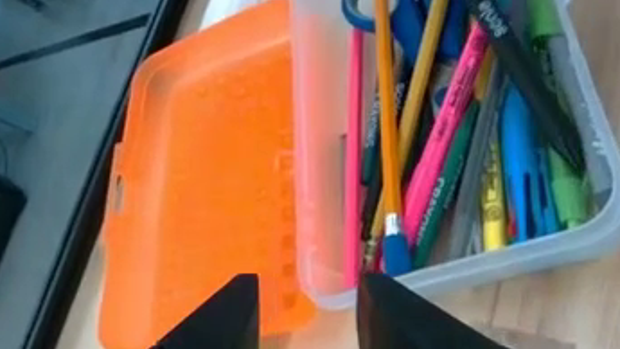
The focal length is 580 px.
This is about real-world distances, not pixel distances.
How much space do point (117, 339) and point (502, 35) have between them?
0.248m

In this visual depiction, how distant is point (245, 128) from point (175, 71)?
0.266 ft

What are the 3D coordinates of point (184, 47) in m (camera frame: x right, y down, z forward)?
(-0.089, -0.088, 0.404)

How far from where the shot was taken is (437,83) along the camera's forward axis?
11.06 inches

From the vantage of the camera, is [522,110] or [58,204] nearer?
[522,110]

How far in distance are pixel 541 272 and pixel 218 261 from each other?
180 millimetres

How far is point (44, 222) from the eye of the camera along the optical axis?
7.961ft

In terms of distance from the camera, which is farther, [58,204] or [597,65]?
[58,204]

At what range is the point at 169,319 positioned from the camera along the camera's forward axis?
339 millimetres

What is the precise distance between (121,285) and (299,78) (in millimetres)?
163

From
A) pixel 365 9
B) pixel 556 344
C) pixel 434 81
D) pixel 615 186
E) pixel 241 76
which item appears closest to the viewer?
pixel 615 186

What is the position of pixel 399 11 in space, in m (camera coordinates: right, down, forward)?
(0.045, -0.083, 0.307)

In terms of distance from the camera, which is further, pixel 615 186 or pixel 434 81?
pixel 434 81

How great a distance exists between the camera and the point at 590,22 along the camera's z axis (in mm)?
267

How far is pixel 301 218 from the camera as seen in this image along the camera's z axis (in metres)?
0.276

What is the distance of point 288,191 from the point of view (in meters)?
0.333

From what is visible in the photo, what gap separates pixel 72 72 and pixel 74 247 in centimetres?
269.8

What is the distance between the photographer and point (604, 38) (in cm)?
26.0

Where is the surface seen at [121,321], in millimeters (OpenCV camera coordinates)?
(-111, 85, 328)

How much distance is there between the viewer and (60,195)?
7.967 ft

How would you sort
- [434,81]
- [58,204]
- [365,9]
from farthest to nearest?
[58,204] → [365,9] → [434,81]

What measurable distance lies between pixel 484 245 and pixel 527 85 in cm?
6.6

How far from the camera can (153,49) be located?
496 millimetres
